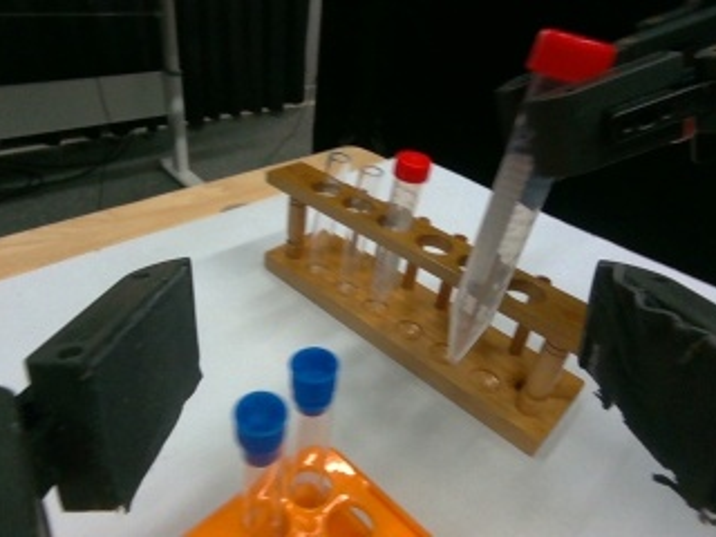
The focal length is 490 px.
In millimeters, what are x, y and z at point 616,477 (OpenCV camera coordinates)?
(145, 117, 274)

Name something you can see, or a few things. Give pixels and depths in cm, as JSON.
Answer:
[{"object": "red-capped tube", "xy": [509, 211], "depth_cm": 15.6}]

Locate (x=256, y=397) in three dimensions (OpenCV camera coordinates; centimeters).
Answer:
(-3.1, 3.9, 14.6)

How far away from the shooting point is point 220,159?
2.030 m

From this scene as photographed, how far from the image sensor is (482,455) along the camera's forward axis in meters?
0.275

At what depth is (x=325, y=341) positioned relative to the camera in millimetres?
334

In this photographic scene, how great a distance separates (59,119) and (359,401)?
5.349 ft

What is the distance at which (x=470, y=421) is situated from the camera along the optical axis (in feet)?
0.963

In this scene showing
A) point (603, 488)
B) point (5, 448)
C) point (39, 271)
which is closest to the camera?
point (5, 448)

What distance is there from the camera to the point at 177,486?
237 millimetres

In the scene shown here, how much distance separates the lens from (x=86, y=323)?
7.7 centimetres

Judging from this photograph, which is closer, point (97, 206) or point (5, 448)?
point (5, 448)

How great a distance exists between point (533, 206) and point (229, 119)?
2.501 meters

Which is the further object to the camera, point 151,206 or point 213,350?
point 151,206

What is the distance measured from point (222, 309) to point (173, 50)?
1.546 meters

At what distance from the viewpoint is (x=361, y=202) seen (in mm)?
323

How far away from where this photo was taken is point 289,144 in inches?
89.02

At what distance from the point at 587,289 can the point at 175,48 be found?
5.274 feet
